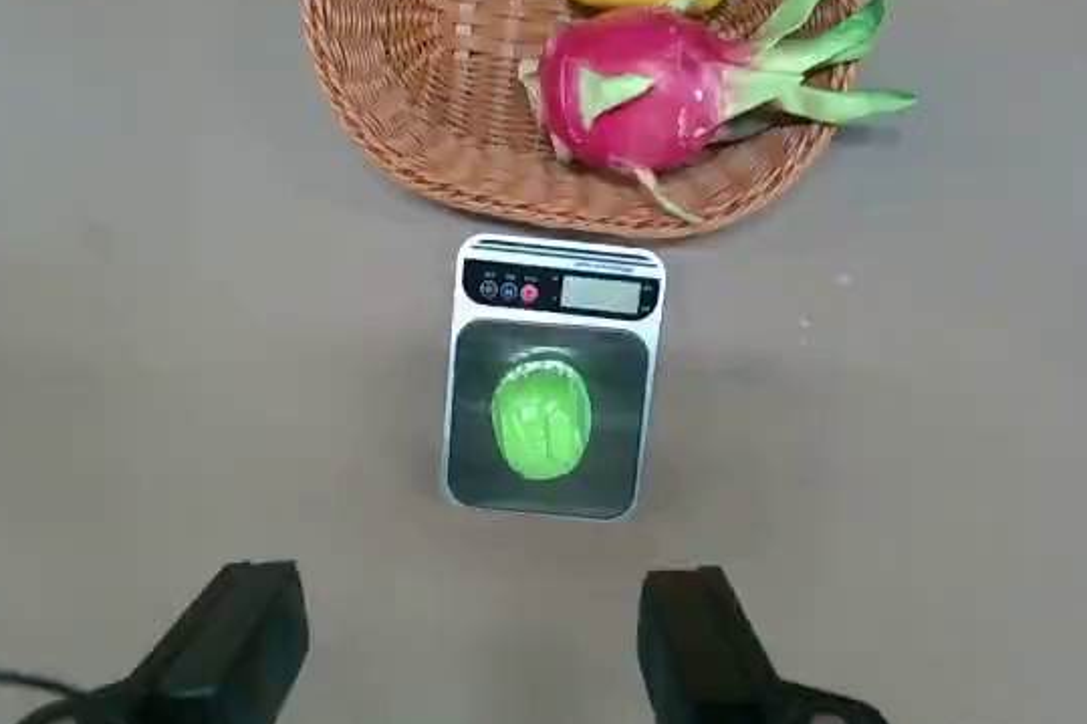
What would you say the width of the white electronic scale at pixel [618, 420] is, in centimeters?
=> 14.4 cm.
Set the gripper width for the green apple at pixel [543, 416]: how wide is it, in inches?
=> 2.6 in.
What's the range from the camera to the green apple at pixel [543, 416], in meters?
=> 0.493 m.
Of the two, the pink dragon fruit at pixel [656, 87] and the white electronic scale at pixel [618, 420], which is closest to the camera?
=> The pink dragon fruit.
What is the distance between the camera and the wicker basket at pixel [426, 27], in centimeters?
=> 53.7 cm.
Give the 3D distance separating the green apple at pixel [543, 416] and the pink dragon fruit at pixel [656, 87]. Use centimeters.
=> 20.7 cm.
